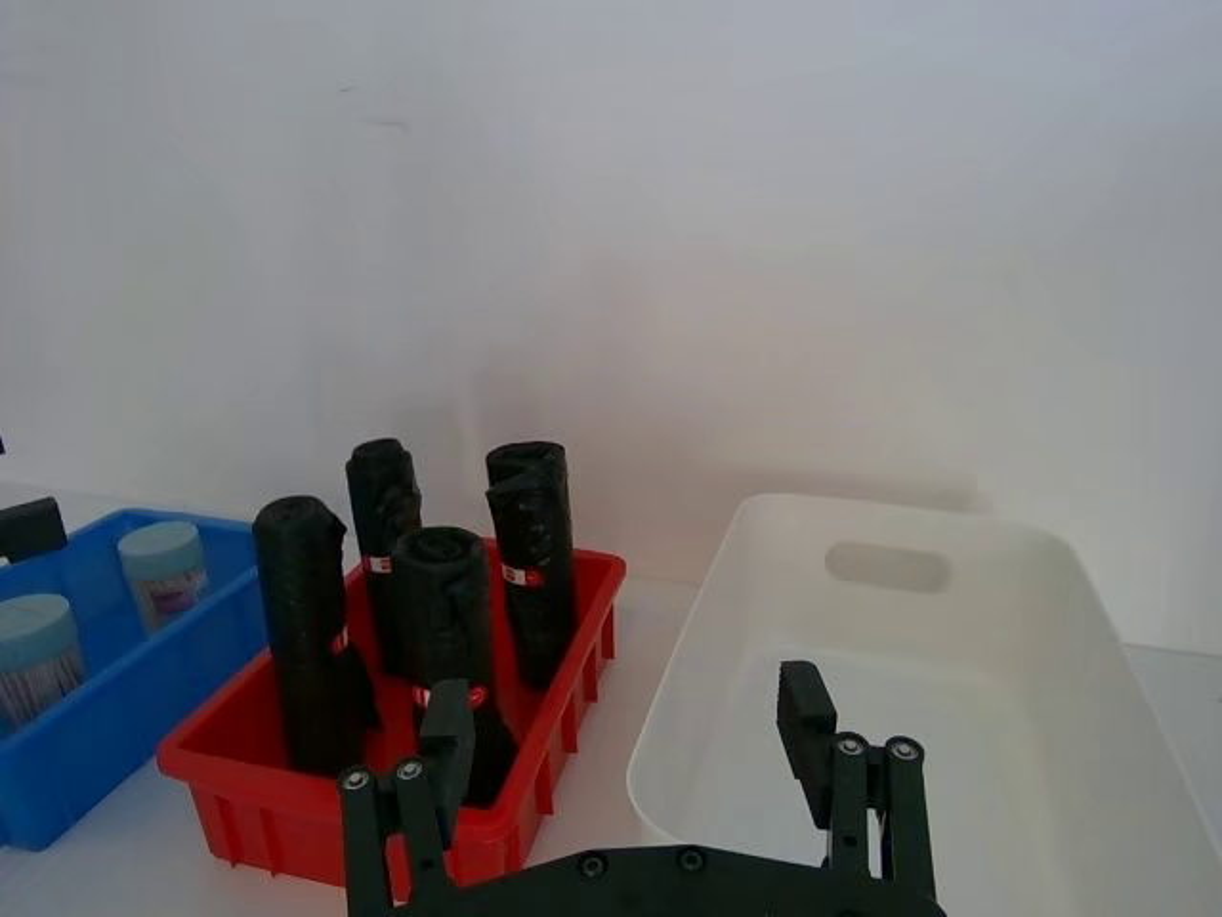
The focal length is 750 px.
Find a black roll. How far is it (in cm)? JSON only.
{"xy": [527, 472], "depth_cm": 42.9}
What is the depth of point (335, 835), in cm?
34.4
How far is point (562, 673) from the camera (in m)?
0.409
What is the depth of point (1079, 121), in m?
0.435
